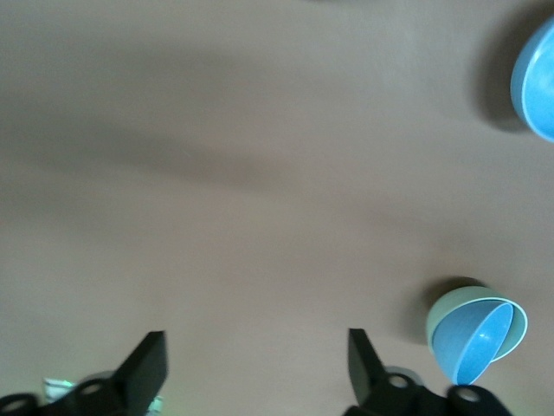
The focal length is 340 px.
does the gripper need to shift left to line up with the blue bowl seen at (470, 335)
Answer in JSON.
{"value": false}
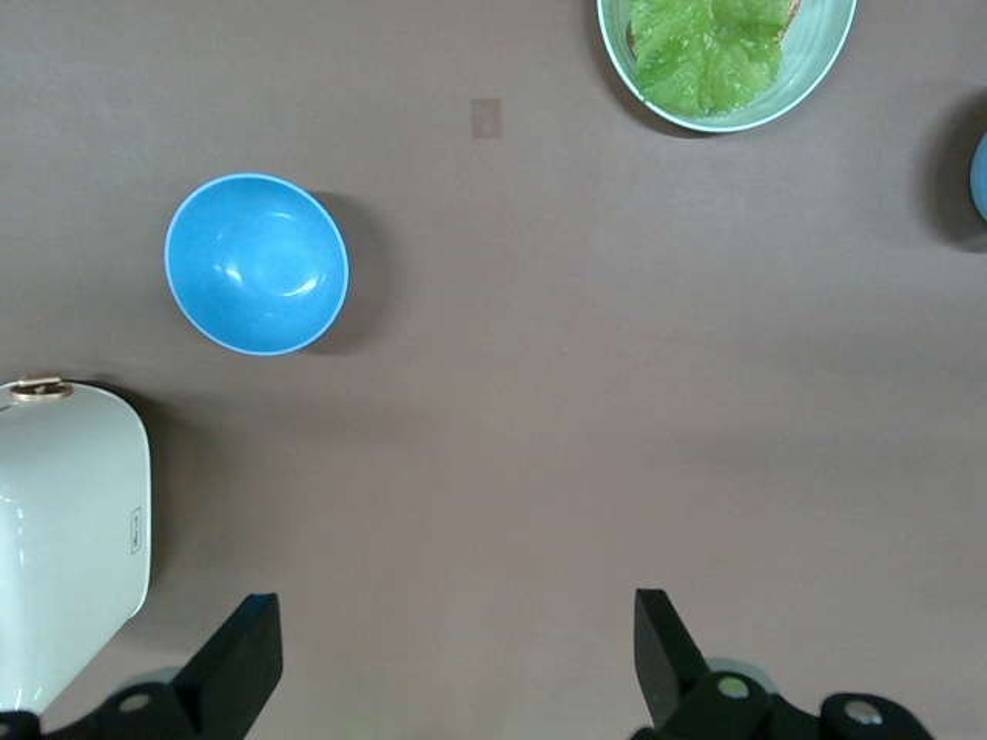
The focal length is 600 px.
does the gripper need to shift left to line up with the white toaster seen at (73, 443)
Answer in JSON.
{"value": true}
